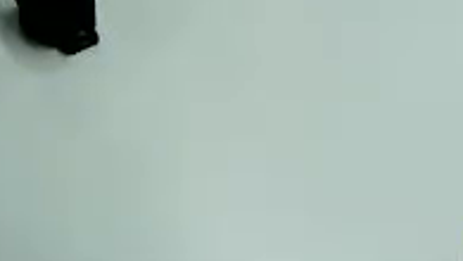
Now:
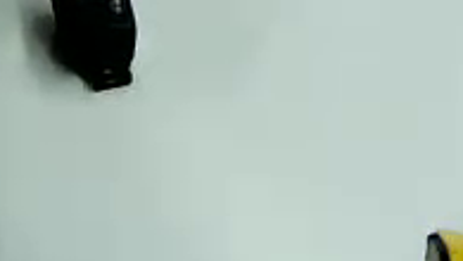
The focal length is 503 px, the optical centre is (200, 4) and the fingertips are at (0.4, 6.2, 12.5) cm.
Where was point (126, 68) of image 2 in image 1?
[93, 30]
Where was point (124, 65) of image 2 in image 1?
[91, 28]
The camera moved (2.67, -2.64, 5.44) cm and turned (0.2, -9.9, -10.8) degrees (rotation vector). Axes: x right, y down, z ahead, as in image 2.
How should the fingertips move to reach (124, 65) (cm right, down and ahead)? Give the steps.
In image 1: (91, 28)
Lens distortion: small
With the camera's turn undone = (91, 28) rotated by (-0.2, 9.9, 10.8) degrees = (176, 17)
Disparity in x = 176 - 124 = 52 px
Pixels from centre = 176 - 200 = -24 px
Depth = (focal length * move right - pixels from centre * move ahead) / disparity = (503 * 2.67 - (-24) * 5.44) / 52 = (1343.01 - (-130.56)) / 52 = 1473.57 / 52 = 28.3 cm
Right of the camera = (x - centre x) * depth / focal length = (124 - 200) * 28.3 / 503 = -4.3 cm
Down from the camera = (y - centre y) * depth / focal length = (65 - 4) * 28.3 / 503 = 3.4 cm
From the fingertips = (right, down, depth) - fingertips = (-4.3, 3.4, 28.3) - (0.4, 6.2, 12.5) = (-4.7, -2.8, 15.8) cm
Is that point where the fingertips would close? no
